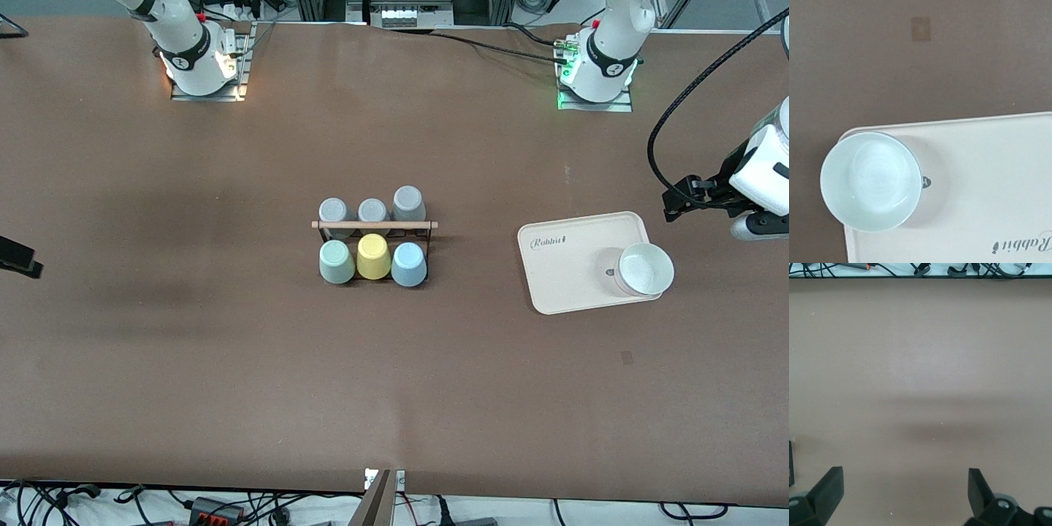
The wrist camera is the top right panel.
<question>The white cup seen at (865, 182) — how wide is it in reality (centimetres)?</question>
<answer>11.8 cm</answer>
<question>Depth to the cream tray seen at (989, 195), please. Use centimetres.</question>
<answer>55.9 cm</answer>
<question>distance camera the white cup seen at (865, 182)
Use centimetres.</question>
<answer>54.5 cm</answer>
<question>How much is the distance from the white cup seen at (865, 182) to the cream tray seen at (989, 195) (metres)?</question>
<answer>0.159 m</answer>
